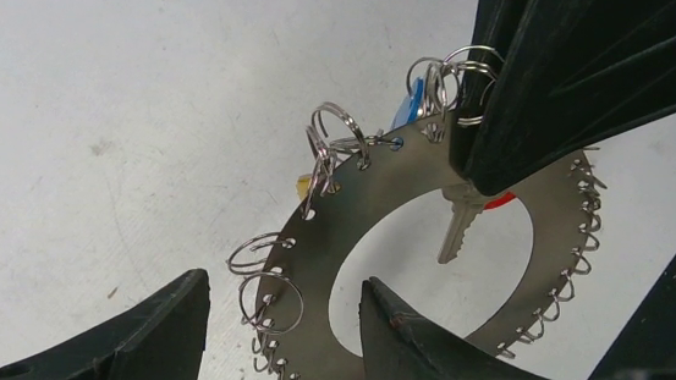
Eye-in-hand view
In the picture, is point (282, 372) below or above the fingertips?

below

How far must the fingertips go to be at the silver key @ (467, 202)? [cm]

7.1 cm

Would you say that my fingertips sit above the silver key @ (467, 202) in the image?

no

